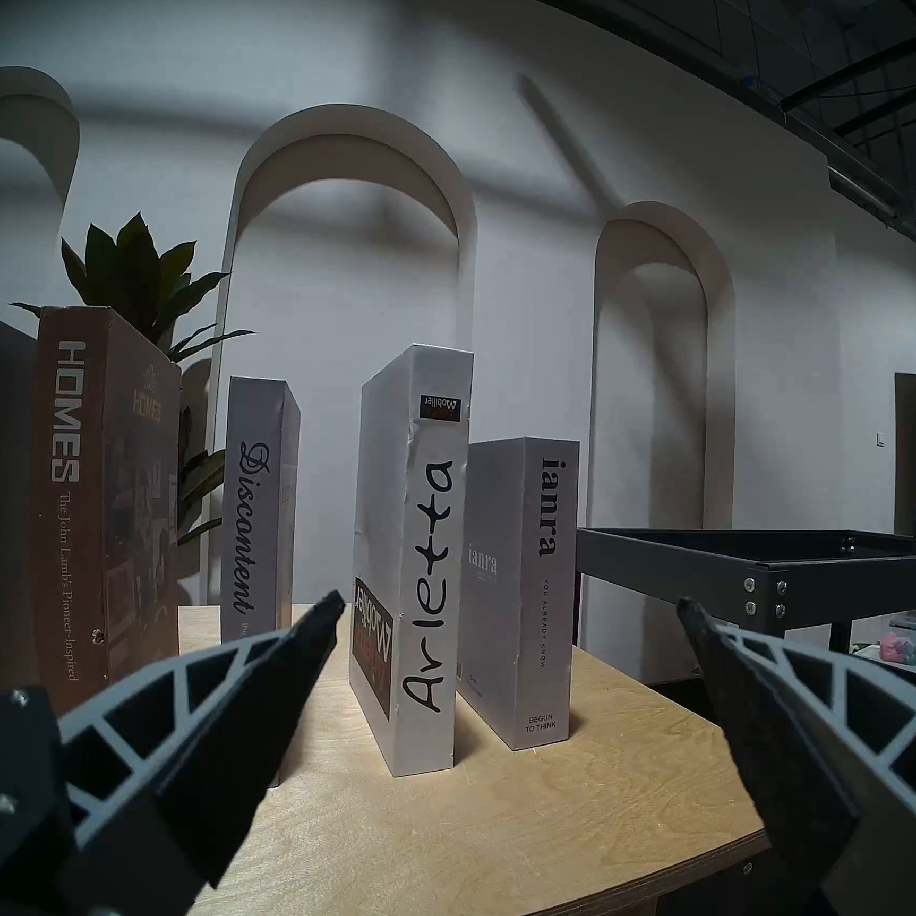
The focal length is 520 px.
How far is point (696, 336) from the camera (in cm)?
246.1
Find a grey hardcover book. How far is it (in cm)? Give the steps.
Position in the image: (519, 481)
Edges: (511, 748), (523, 438)
Size in pixels = √((523 - 511)² + (748 - 438)²) = 310 px
Actual size ≈ 21.9 cm
Distance from the camera = focal length × actual size / size in pixels = 520 × 21.9 / 310 = 36.7 cm
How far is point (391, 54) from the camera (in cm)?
161.9
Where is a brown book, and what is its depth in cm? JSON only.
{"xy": [108, 394], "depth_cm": 25.0}
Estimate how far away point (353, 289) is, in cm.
177.0
